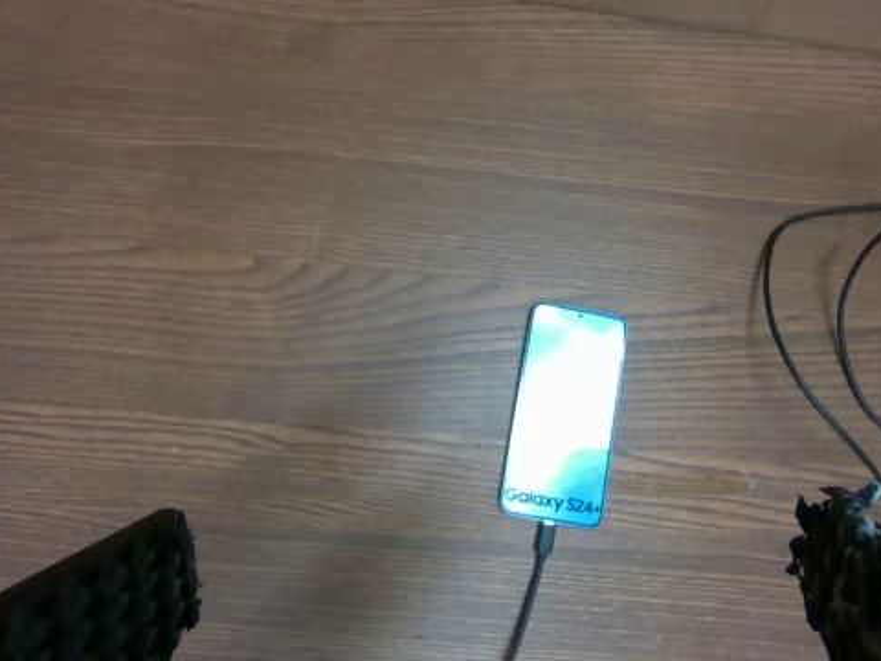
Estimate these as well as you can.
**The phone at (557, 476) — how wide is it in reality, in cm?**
around 7.5 centimetres

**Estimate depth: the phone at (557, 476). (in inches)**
around 17.0 inches

